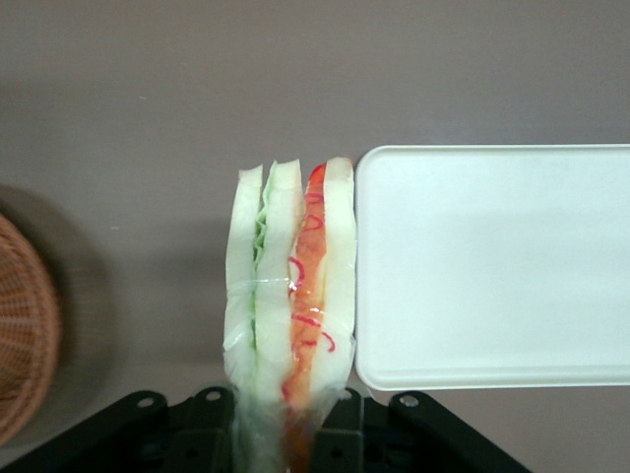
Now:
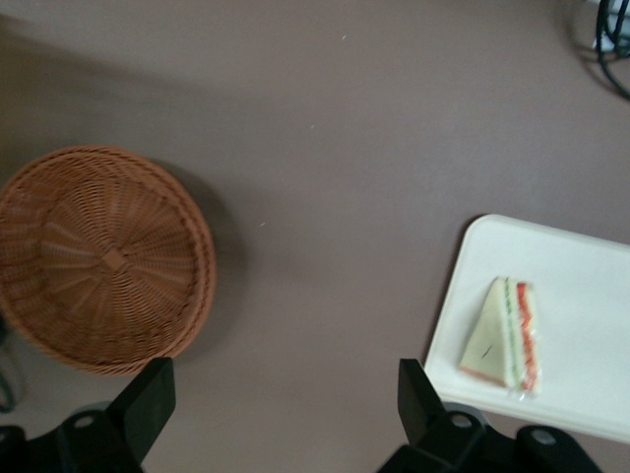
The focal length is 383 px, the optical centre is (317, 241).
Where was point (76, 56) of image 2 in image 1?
out of view
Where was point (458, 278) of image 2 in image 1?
[365, 233]
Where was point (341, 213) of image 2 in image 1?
[204, 190]
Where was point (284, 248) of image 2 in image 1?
[149, 250]
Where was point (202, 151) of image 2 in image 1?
[18, 157]
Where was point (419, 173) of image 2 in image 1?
[283, 120]
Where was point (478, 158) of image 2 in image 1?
[347, 84]
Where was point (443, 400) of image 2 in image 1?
[393, 388]
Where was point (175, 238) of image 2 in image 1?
[7, 271]
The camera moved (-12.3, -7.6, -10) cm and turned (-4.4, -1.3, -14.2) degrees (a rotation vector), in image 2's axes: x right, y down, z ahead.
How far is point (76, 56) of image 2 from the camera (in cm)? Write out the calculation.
Same point in image 1: out of view, so can't triangulate
Depth ≈ 48.5 cm
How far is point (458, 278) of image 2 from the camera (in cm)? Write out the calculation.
Same point in image 1: (365, 233)
Lens distortion: small
Without the rotation = (365, 233) rotated by (4.4, 1.3, 14.2) degrees = (378, 217)
Parallax in x = 378 − 458 = -80 px
Pixels from centre = 378 − 317 = 61 px
Depth = (focal length × move right − pixels from centre × move ahead) / parallax = (383 × (-12.3) − 61 × (-10)) / (-80) = (-4710.9 − (-610)) / (-80) = -4100.9 / (-80) = 51.3 cm
